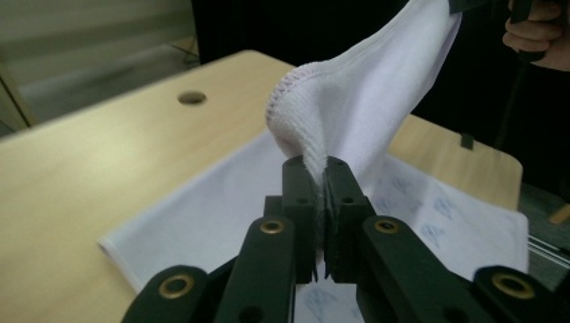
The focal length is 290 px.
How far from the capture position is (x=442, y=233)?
1.159ft

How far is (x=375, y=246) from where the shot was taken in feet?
0.206

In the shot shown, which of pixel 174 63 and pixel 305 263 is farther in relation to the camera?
pixel 174 63

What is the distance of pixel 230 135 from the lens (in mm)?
451

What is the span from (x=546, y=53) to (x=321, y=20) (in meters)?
0.939

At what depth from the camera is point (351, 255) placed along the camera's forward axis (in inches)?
3.09

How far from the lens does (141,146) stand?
1.354 feet

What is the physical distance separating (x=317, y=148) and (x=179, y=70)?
6.812 ft

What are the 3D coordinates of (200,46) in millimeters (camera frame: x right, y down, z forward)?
(-415, -568, 1433)

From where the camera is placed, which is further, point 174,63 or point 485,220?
point 174,63

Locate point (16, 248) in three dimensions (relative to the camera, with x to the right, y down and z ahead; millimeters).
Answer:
(-263, 85, 284)

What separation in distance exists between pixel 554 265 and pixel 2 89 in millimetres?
2260

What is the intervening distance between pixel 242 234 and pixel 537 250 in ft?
4.502

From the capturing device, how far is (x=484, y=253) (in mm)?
337

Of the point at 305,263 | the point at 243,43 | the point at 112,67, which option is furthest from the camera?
the point at 112,67

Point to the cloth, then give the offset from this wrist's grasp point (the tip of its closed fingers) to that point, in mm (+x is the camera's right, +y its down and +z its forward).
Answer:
[430,214], offset (178, 61, 261)

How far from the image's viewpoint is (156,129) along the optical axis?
443mm

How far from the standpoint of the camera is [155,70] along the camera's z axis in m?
1.916
